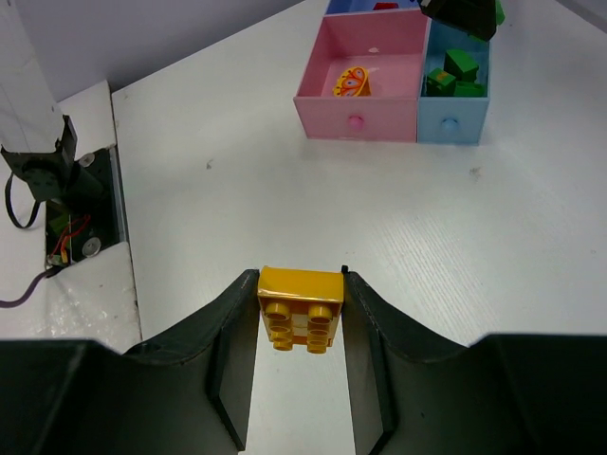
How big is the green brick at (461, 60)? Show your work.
Actual size: about 3.7 cm
Endpoints: (457, 78), (464, 51)
Apparent size = sqrt((464 - 457)^2 + (78 - 51)^2) = 28 px
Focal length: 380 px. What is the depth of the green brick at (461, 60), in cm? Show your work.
Distance from the camera = focal length * actual size / apparent size = 380 * 3.7 / 28 = 50.2 cm
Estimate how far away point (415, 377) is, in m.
0.05
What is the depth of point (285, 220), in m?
0.47
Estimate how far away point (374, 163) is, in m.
0.48
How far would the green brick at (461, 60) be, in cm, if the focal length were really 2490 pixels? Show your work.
Distance from the camera = focal length * actual size / apparent size = 2490 * 3.7 / 28 = 329.0 cm
